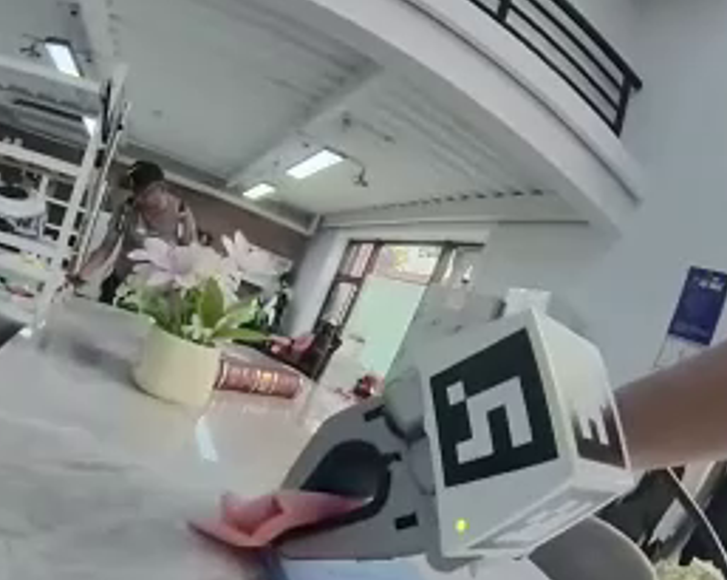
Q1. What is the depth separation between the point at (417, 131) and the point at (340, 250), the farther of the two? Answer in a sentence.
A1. Along the optical axis, the point at (340, 250) lies beyond the point at (417, 131) by 180 cm.

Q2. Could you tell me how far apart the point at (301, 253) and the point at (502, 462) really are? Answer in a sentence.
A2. Between the point at (301, 253) and the point at (502, 462), the distance is 573 cm.

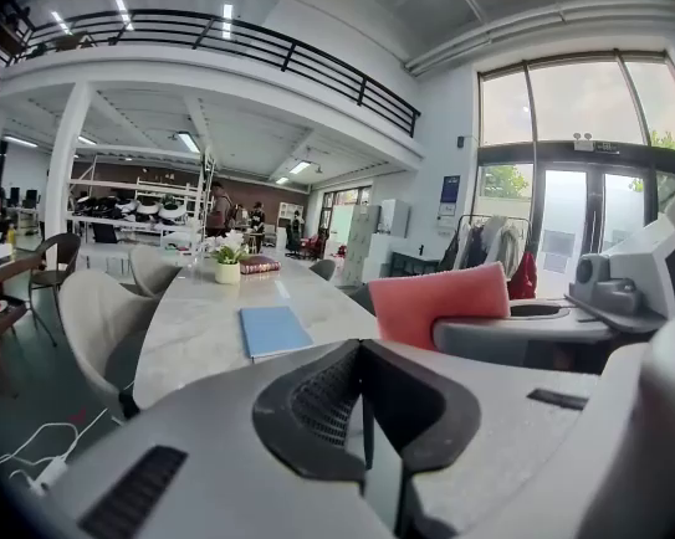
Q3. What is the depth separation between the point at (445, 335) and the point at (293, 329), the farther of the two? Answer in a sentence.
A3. Along the optical axis, the point at (293, 329) lies beyond the point at (445, 335) by 39 cm.

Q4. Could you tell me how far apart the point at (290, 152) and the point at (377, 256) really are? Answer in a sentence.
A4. Between the point at (290, 152) and the point at (377, 256), the distance is 318 cm.

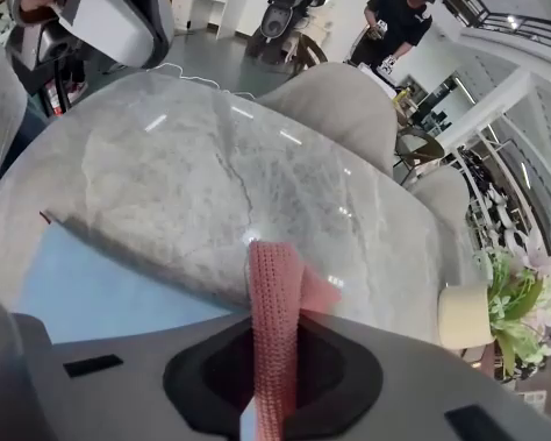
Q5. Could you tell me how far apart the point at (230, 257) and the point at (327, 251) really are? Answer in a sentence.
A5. Between the point at (230, 257) and the point at (327, 251), the distance is 9 cm.

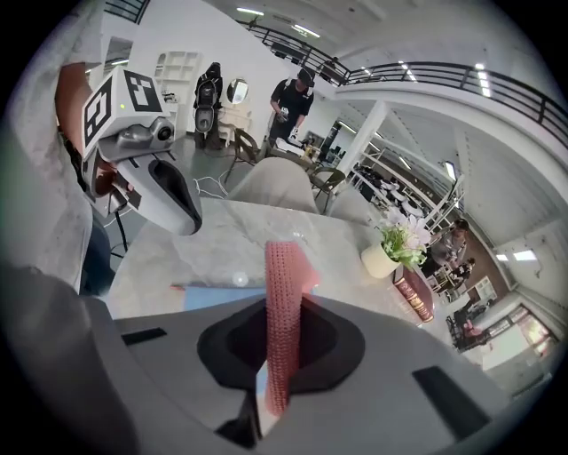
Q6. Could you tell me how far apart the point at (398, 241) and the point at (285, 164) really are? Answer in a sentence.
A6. Between the point at (398, 241) and the point at (285, 164), the distance is 53 cm.

